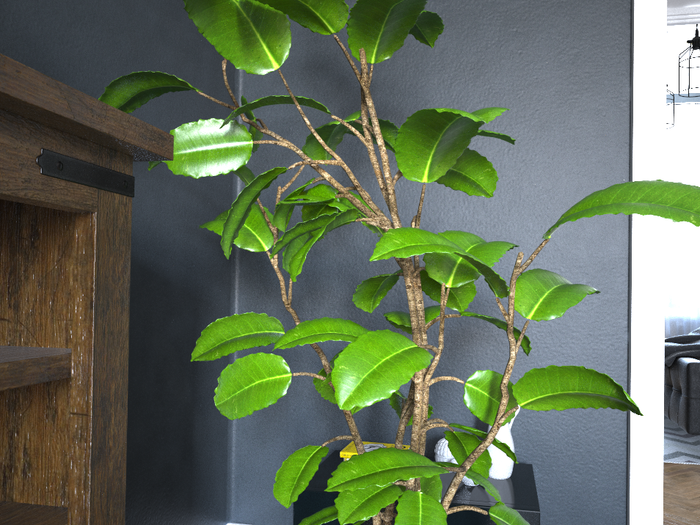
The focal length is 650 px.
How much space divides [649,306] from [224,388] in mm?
1456

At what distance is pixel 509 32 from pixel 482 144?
1.27 feet

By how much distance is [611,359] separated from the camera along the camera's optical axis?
209cm

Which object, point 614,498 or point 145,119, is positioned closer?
point 145,119

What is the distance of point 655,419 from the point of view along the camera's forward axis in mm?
2014

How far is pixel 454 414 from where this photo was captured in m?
2.19

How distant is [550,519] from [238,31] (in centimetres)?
180

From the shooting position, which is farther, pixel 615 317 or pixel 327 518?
pixel 615 317

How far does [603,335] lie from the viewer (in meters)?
2.10

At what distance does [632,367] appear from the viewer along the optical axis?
204 cm

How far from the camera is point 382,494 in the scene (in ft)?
3.44

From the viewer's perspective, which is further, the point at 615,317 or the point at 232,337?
the point at 615,317

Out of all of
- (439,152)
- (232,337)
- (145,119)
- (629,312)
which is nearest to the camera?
(439,152)

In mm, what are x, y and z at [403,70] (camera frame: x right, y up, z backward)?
(188, 672, -2285)

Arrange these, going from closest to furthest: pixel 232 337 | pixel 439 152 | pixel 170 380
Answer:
pixel 439 152 < pixel 232 337 < pixel 170 380

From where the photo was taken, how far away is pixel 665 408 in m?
4.08

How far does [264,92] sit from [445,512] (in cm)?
176

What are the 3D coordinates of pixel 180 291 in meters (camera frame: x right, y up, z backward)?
(-0.52, -0.09, -2.00)

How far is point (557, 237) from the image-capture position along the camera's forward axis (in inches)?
84.3

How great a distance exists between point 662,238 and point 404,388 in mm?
970

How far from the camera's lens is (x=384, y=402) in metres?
2.25

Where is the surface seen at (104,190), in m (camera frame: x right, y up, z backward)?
(-0.34, 0.10, -0.91)

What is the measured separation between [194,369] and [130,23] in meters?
1.04
